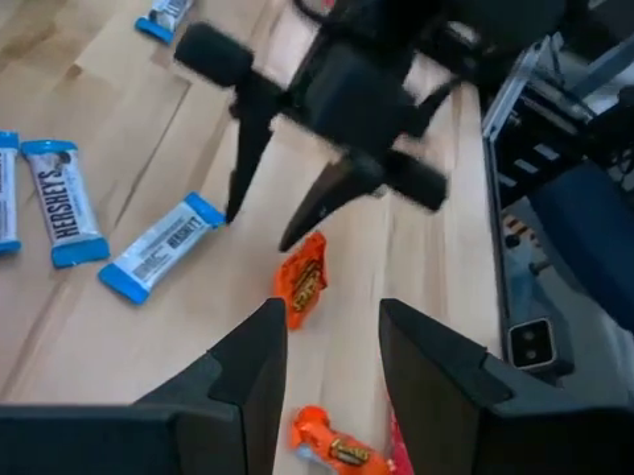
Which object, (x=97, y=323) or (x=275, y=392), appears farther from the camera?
(x=97, y=323)

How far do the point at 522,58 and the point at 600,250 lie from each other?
0.902 meters

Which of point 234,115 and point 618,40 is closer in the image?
point 234,115

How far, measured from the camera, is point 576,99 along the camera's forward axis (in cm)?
77.1

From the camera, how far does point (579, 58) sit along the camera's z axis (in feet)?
11.256

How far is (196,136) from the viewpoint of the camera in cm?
36.0

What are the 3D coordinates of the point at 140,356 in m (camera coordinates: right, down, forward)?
(-0.110, 0.074, 0.259)

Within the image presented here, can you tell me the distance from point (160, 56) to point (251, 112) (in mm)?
197

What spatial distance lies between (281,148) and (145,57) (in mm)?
145

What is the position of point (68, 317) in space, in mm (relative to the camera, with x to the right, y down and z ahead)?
(-151, 48, 249)

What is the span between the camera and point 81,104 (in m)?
0.320

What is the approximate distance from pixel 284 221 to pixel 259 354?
29.3 centimetres

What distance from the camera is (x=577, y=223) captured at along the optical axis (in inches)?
50.18

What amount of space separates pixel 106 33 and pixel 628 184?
175.9 centimetres

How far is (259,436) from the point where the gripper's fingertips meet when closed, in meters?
0.045

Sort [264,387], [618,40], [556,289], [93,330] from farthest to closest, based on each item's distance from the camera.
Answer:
[618,40]
[556,289]
[93,330]
[264,387]

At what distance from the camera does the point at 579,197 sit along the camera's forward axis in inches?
53.24

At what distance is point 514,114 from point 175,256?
1.964 feet

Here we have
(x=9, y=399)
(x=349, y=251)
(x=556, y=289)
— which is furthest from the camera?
(x=556, y=289)

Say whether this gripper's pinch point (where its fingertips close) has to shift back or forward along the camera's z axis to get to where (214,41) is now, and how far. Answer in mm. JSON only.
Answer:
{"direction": "forward", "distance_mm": 118}

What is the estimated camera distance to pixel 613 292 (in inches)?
48.51

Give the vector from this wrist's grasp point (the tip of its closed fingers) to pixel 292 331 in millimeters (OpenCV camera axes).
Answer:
(-23, 51, 210)

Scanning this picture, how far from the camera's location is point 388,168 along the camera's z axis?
0.271 meters

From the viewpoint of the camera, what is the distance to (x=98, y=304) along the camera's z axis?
0.857ft

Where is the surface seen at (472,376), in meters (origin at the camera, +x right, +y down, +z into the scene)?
(0.024, 0.022, 0.067)

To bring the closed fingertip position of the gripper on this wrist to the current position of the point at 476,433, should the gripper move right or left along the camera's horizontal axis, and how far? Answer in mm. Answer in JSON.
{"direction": "right", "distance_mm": 18}
